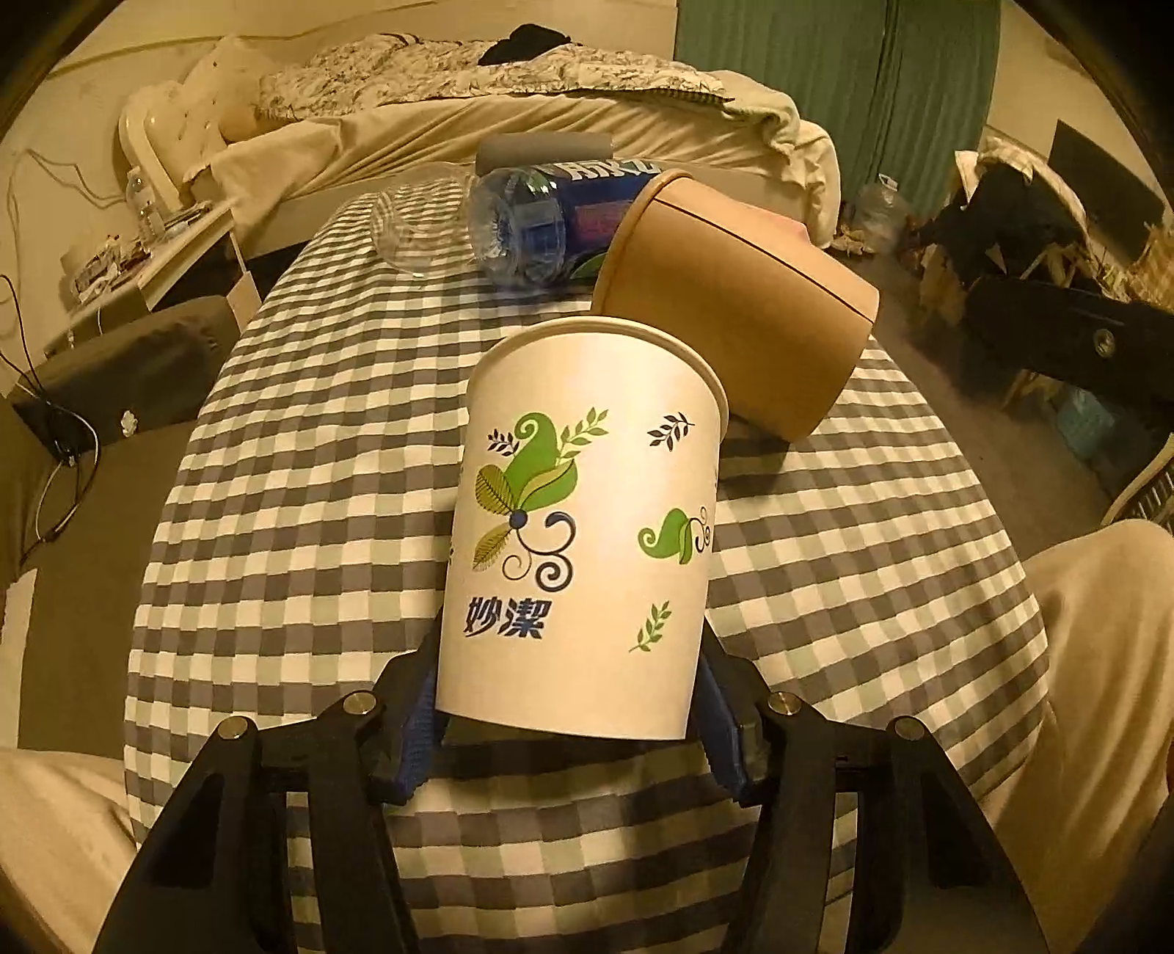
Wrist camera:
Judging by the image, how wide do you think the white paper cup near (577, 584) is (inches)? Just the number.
2.1
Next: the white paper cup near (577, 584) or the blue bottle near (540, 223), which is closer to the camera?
white paper cup
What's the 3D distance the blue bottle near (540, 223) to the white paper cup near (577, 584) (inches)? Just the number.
7.2
